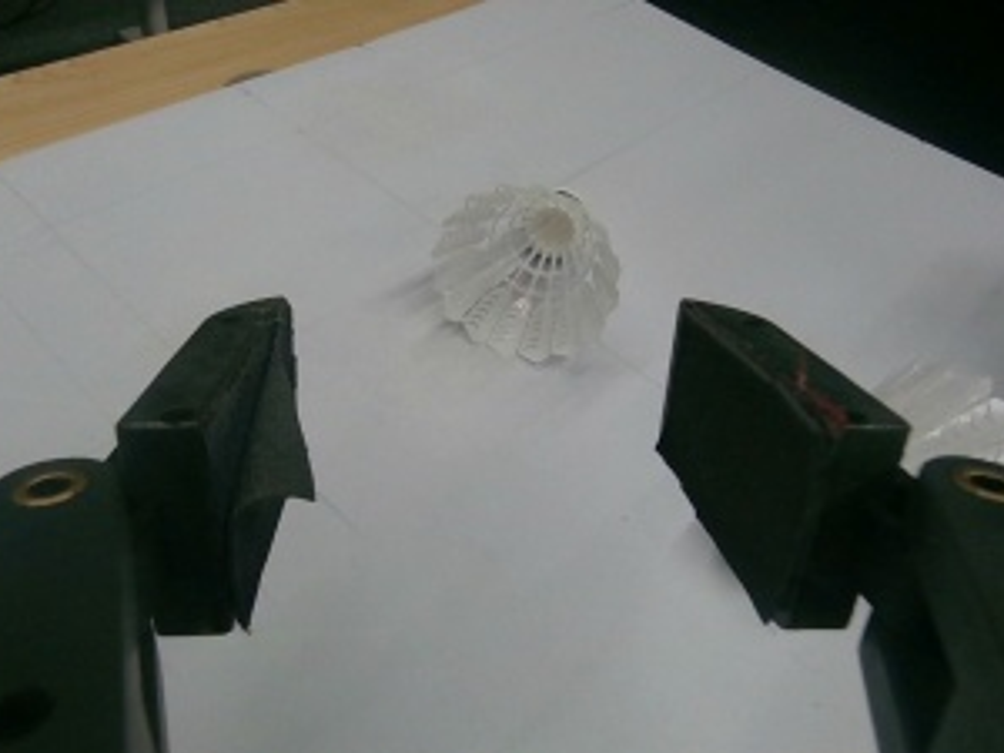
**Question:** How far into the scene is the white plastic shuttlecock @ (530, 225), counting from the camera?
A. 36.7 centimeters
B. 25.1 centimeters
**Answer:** B

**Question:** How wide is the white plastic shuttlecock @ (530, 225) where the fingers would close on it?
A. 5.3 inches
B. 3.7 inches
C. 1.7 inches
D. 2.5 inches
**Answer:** D

